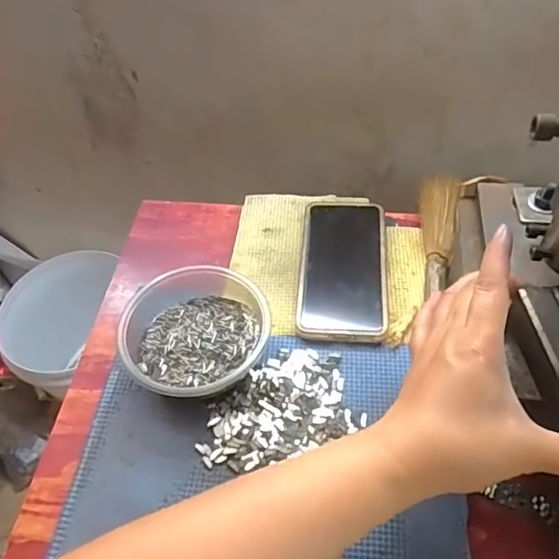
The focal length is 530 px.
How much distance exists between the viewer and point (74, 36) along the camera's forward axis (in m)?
0.690

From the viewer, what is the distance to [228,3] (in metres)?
0.595

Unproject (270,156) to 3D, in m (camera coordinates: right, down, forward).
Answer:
(-0.013, -0.171, 0.747)

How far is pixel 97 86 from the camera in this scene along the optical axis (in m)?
0.734

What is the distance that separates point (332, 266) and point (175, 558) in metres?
0.285

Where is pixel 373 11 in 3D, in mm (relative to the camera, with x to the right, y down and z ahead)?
(98, -280, 559)

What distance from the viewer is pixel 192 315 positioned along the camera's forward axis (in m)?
0.446

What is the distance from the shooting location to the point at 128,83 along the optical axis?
27.99 inches

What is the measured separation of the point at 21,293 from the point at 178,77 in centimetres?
56.1

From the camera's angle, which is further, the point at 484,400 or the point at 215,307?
the point at 215,307

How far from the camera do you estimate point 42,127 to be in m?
0.829

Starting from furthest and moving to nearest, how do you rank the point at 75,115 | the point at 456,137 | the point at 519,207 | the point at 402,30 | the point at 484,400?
1. the point at 75,115
2. the point at 456,137
3. the point at 402,30
4. the point at 519,207
5. the point at 484,400

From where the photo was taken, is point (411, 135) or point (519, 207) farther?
point (411, 135)

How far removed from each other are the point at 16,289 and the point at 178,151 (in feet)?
1.542

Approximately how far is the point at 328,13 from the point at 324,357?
0.370m

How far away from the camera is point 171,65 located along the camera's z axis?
2.224 feet

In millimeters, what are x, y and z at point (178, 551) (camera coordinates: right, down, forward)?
(-47, 128, 251)

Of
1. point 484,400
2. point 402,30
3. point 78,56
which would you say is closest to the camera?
point 484,400

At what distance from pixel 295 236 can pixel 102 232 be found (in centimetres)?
57.9

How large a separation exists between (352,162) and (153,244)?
0.306m

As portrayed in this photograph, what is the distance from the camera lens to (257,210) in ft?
1.815

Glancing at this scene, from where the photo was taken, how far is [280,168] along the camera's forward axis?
0.754 metres
